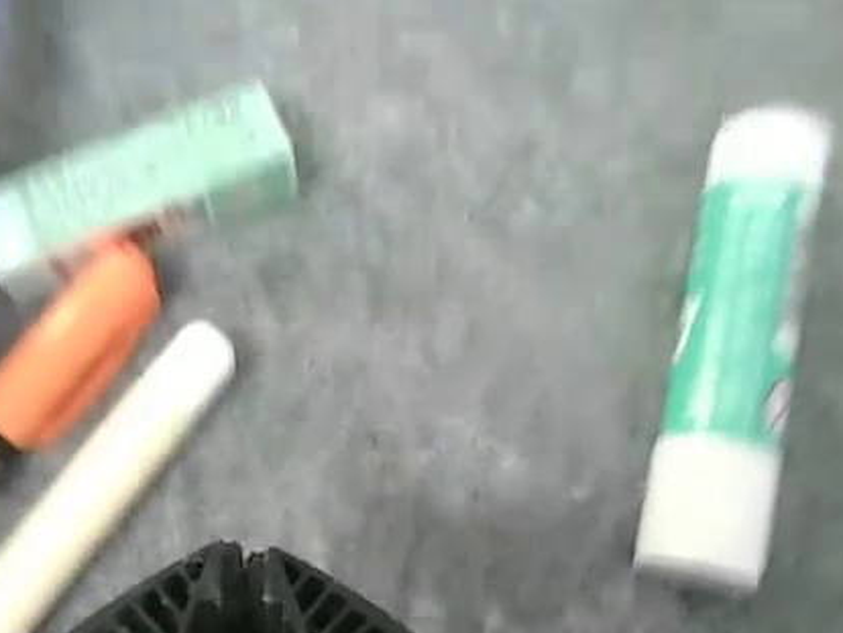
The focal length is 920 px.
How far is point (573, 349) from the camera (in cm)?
17.5
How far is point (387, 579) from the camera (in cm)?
16.6
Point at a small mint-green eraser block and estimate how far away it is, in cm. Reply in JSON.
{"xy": [141, 182], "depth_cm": 16.8}
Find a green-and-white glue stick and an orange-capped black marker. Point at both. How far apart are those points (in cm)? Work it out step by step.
Green-and-white glue stick: pixel (727, 340), depth ~ 15.4 cm
Orange-capped black marker: pixel (47, 383), depth ~ 16.6 cm
Difference in the image plane ~ 11.8 cm
Depth difference = 16.6 - 15.4 = 1.2 cm
Straight-line distance = sqrt(difference in the image plane**2 + depth difference**2) = sqrt(11.8**2 + 1.2**2) = 11.9 cm
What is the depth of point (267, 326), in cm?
17.8
